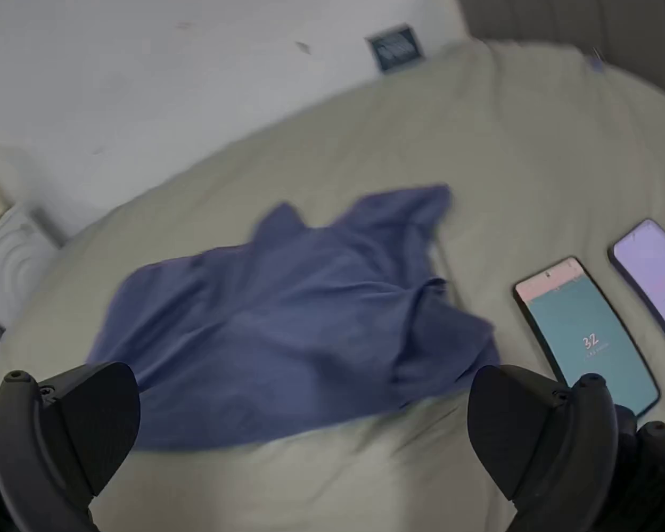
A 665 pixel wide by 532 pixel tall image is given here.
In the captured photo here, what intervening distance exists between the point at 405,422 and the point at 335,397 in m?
0.06

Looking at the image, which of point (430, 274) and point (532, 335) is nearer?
point (532, 335)

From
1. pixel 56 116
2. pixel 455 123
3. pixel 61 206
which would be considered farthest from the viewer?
pixel 61 206

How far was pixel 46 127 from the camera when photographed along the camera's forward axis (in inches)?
33.51

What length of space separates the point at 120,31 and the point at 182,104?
0.40 m

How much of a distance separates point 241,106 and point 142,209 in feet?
1.70

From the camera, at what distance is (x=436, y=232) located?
322 millimetres

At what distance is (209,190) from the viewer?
26.96 inches

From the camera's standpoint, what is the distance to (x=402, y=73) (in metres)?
0.74

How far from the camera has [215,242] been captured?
0.49 metres

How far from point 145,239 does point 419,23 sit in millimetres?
1129

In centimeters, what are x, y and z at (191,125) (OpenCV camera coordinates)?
(-53.8, -52.9, 98.8)

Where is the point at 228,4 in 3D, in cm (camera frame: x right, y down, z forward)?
(-33.1, -85.9, 70.2)

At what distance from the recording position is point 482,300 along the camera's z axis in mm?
255

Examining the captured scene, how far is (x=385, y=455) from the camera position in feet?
0.68

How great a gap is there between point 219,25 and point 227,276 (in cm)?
92.4

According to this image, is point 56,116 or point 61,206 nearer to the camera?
point 56,116

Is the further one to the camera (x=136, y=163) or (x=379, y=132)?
(x=136, y=163)

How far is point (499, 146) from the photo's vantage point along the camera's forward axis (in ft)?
1.18

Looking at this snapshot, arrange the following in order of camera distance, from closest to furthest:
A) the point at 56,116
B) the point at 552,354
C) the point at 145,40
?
the point at 552,354 → the point at 145,40 → the point at 56,116

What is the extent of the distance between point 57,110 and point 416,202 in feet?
4.90

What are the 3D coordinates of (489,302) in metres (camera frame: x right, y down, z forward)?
(0.141, 0.036, 0.251)

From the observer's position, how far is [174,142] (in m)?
1.03
